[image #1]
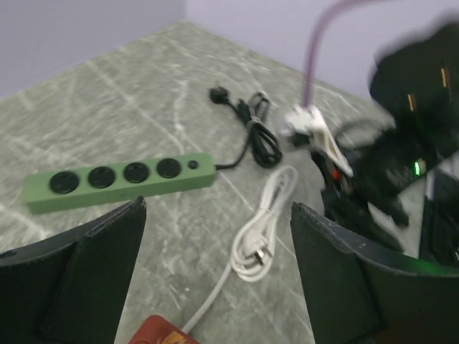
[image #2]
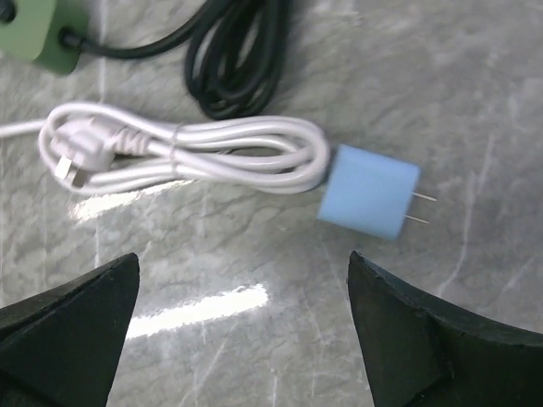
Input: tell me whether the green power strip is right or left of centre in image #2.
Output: left
